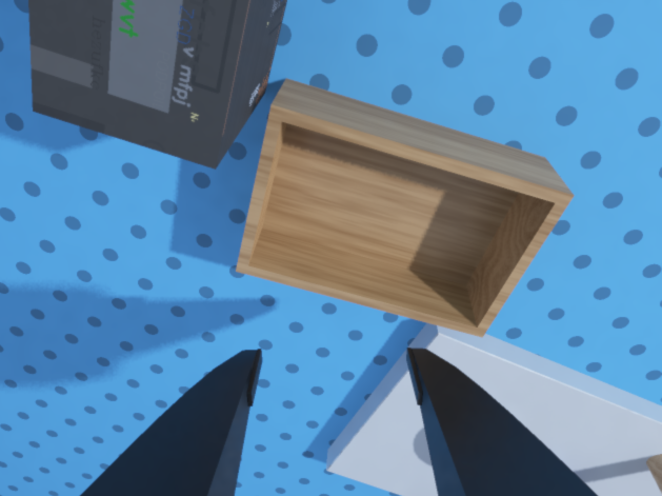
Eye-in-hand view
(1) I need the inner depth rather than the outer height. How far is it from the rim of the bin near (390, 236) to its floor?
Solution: 0.026 meters
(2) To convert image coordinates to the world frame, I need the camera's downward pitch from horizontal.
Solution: 57 degrees
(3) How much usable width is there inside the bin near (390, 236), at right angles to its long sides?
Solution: 0.055 meters
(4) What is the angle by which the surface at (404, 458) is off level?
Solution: 0 degrees
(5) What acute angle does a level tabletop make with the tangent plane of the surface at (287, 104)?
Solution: 89 degrees
